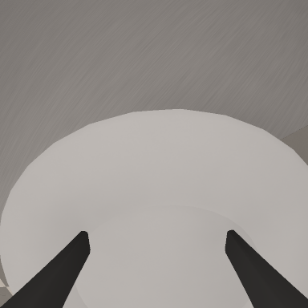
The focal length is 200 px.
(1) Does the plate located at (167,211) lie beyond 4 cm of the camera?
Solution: Yes
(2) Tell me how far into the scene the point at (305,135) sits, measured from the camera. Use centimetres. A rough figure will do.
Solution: 10 cm
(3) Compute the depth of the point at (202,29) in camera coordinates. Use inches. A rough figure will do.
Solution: 4 in
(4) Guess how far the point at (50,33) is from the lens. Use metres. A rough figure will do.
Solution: 0.10 m
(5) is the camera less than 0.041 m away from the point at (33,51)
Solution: No
